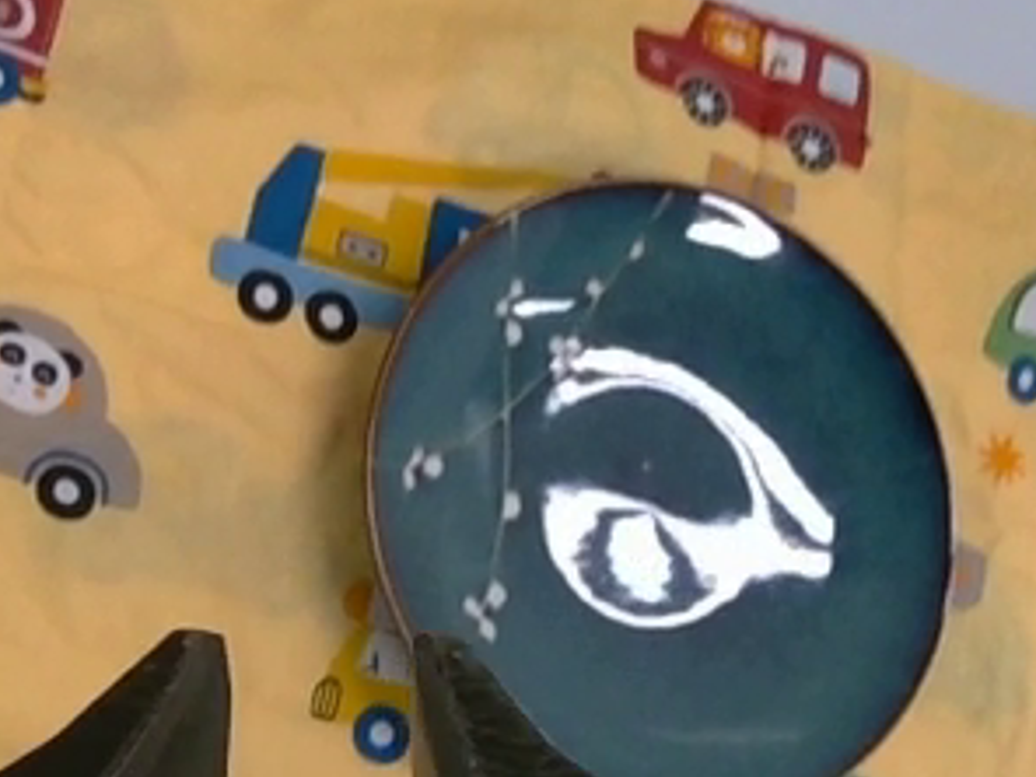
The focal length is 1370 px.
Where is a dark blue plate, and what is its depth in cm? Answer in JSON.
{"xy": [659, 456], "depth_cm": 46.5}
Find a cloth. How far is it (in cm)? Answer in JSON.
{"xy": [239, 61], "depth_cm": 45.0}
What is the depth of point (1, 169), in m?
0.421
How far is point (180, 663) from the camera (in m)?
0.133
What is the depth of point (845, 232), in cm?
50.9
